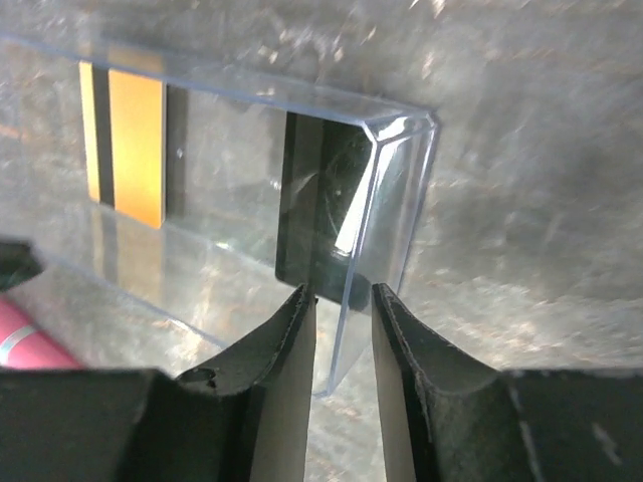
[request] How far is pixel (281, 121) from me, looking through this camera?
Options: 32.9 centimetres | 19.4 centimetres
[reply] 19.4 centimetres
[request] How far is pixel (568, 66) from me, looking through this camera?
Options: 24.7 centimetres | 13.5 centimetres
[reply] 13.5 centimetres
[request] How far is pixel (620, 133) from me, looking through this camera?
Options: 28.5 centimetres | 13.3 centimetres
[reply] 13.3 centimetres
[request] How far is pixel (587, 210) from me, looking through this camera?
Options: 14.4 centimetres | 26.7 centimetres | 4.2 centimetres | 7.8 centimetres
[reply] 14.4 centimetres
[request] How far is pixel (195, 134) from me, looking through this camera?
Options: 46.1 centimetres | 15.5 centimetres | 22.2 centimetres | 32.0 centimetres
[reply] 22.2 centimetres
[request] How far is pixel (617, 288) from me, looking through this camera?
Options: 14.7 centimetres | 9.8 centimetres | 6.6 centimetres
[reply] 14.7 centimetres
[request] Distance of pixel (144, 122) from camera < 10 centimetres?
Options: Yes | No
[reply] No
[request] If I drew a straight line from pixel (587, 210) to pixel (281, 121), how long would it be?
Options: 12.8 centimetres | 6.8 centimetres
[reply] 12.8 centimetres
